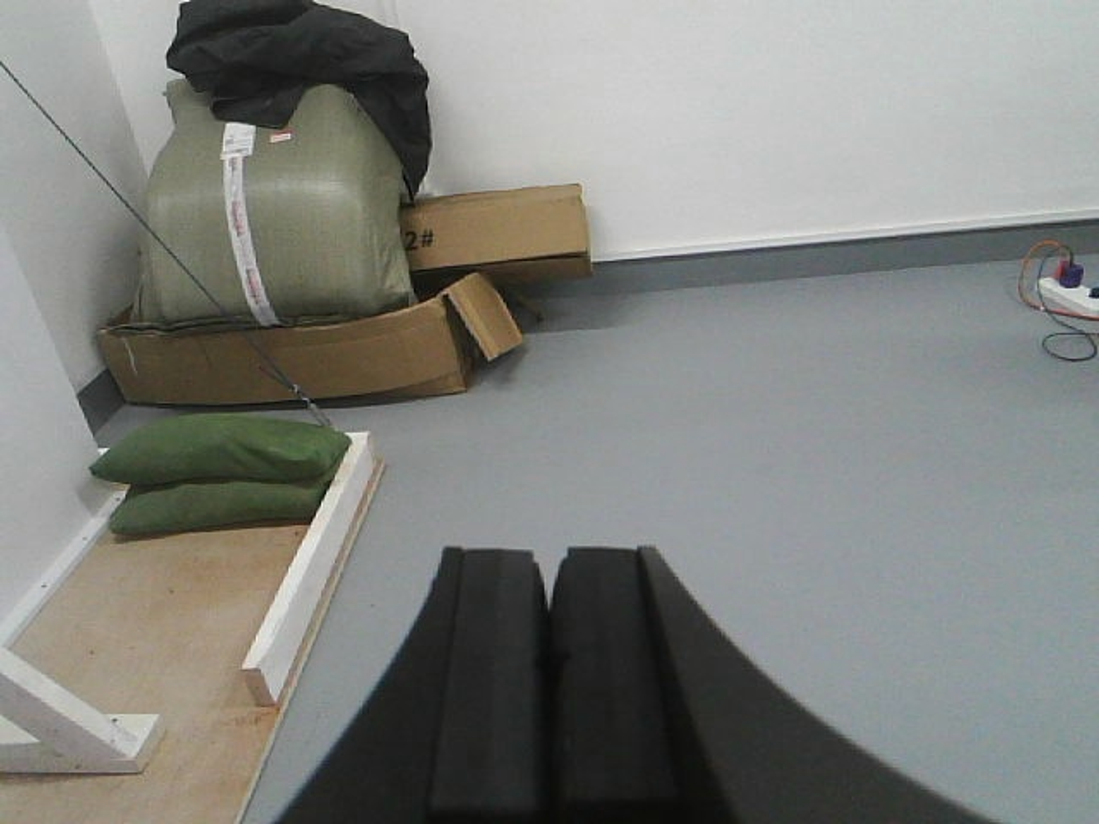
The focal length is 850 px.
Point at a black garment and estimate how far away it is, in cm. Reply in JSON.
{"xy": [253, 52], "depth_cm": 197.7}
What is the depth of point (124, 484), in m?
1.804
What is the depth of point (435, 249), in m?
2.192
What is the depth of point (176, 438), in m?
1.653
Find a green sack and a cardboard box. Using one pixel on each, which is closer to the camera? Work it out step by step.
Green sack: at (218, 445), depth: about 162.2 cm
Cardboard box: at (406, 352), depth: about 200.8 cm
Compare the depths: 162.2 < 200.8
Answer: green sack
